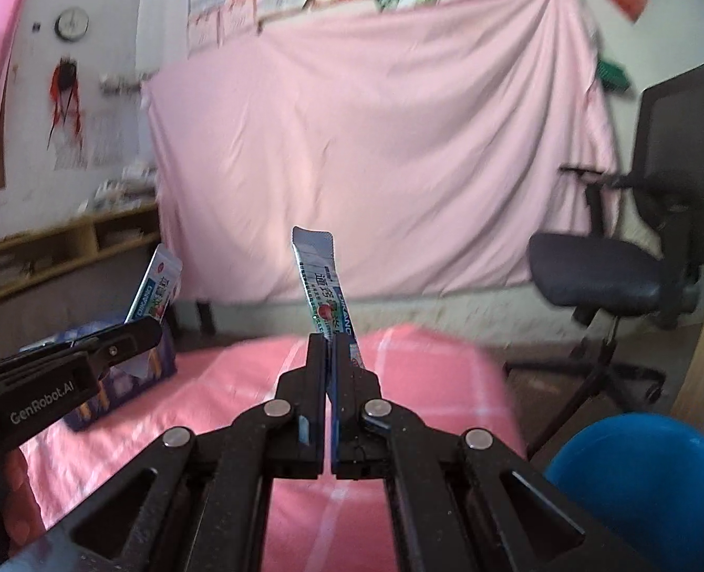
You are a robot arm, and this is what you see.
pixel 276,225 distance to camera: 121.1 cm
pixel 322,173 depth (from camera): 111.4 cm
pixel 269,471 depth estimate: 6.9 cm
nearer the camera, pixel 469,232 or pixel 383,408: Pixel 383,408
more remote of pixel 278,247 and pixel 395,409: Pixel 278,247
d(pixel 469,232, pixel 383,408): 106.3 cm
